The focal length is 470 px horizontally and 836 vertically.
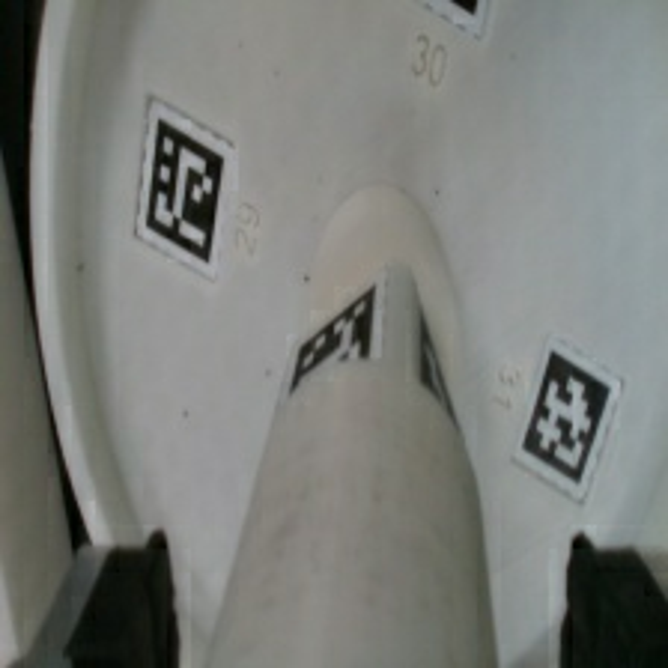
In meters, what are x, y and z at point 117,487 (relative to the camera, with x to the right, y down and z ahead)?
(-0.073, 0.029, 0.156)

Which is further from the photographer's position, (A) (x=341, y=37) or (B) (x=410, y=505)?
(A) (x=341, y=37)

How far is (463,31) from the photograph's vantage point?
0.131 m

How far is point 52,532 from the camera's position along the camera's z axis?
162 millimetres

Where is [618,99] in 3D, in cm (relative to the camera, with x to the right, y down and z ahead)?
(7.8, -3.6, 13.1)

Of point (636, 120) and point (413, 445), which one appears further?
point (636, 120)

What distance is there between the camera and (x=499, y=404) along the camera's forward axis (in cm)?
15.0

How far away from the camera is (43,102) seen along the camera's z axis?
130 millimetres

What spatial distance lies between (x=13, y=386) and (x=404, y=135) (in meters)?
0.129

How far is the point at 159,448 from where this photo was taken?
0.528 ft

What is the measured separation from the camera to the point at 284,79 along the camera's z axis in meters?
0.136

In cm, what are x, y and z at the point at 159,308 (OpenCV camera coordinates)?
(-5.8, -0.4, 15.2)

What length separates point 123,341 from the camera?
15.2 cm

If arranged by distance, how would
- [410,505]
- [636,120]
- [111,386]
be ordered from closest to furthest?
[410,505] → [636,120] → [111,386]

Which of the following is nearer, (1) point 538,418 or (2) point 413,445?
(2) point 413,445

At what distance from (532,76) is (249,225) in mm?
85

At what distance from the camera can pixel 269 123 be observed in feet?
0.455

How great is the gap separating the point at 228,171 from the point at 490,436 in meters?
0.095

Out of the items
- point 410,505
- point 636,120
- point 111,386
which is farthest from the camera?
point 111,386

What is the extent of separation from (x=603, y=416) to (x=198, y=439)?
0.131 metres

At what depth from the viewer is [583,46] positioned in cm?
12.9

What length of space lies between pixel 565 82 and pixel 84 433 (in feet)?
0.506
